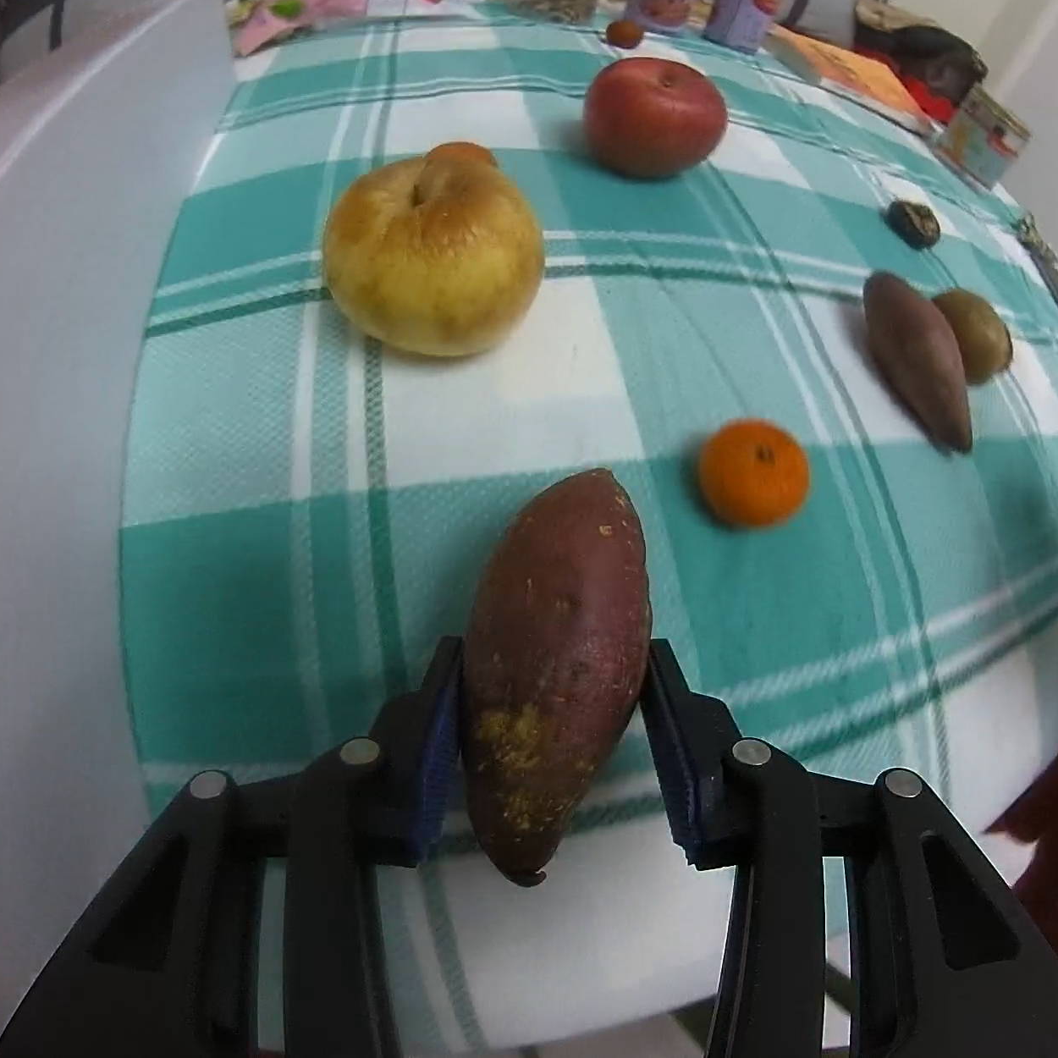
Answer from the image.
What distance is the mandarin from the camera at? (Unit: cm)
13.5
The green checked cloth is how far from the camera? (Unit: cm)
12.5
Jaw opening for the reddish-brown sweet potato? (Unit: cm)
3.4
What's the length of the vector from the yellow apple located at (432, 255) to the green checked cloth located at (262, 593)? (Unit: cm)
9.9
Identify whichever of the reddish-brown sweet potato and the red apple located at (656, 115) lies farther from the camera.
red apple
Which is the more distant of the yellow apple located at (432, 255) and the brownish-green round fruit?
brownish-green round fruit
